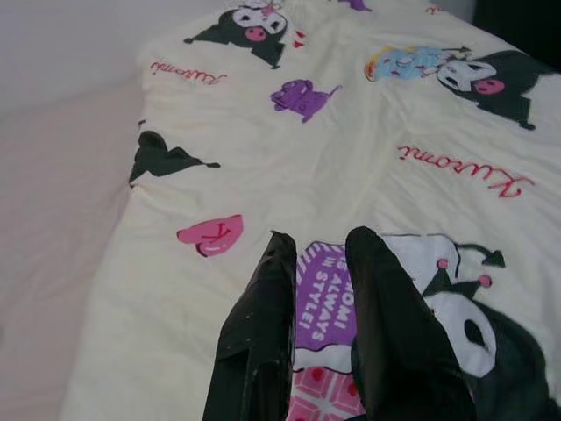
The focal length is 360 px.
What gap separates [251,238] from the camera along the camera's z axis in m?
0.36

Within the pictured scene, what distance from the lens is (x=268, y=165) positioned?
1.517 ft

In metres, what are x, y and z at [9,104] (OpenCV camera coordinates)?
(-0.669, -0.258, 0.866)

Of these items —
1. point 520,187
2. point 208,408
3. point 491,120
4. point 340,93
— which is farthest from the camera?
point 340,93

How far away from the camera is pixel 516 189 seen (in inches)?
14.59

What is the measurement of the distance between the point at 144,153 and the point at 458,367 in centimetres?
52.0

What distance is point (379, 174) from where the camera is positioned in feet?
1.36

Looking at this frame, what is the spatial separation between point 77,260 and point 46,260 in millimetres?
56

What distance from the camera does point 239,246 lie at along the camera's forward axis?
0.36 m

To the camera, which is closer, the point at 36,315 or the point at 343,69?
the point at 36,315

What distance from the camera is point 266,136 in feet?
1.68

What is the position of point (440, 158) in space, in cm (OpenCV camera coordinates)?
(18.4, -6.2, 42.3)

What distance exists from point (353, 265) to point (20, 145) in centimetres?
90.6

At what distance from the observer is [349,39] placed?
711mm

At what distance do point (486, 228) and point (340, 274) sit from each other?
15.2cm

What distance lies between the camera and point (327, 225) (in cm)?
36.3

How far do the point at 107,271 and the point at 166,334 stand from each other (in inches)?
4.01

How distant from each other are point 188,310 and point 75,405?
105 mm

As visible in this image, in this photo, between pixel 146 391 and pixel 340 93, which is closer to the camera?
pixel 146 391

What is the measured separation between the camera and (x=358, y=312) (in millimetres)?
89

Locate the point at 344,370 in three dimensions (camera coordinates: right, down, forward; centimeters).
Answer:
(4.4, 11.8, 26.4)

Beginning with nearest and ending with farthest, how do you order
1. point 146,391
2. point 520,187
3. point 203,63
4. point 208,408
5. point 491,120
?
point 208,408
point 146,391
point 520,187
point 491,120
point 203,63

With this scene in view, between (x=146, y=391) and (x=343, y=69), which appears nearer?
(x=146, y=391)
